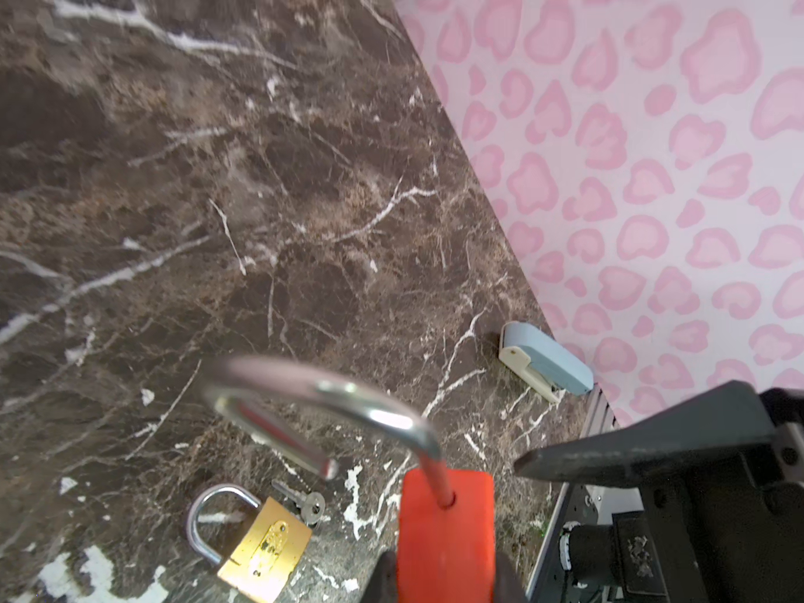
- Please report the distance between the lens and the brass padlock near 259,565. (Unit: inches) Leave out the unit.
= 9.2
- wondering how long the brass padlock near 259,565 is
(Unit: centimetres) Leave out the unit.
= 7.1
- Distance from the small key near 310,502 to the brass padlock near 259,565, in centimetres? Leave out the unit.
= 5.3
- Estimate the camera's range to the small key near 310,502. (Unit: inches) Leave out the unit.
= 11.0
